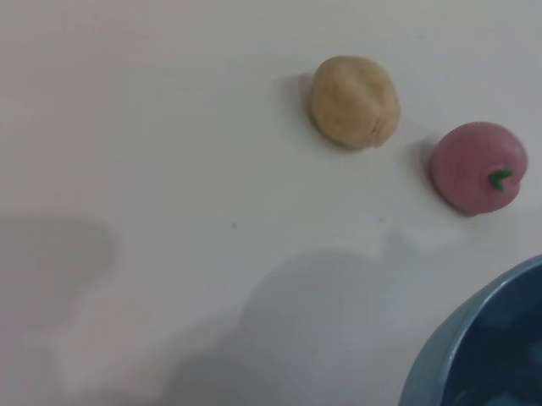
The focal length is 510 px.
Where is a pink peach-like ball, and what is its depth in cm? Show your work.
Pixel: (473, 167)
Endpoints: (445, 201), (513, 134)
Apparent span = √((513 − 445)² + (201 − 134)²) = 95 px
True span ≈ 6.5 cm
Distance = focal length × true span / apparent span = 510 × 6.5 / 95 = 34.9 cm
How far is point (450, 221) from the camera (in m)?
0.376
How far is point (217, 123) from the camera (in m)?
0.318
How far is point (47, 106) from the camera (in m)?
0.273
